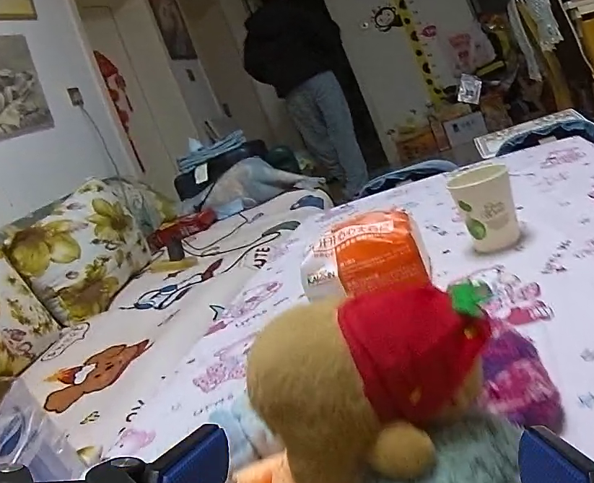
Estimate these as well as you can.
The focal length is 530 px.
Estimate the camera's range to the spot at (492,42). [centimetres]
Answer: 365.8 cm
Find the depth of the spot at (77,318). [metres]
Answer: 1.424 m
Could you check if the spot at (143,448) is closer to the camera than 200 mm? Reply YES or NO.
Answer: NO
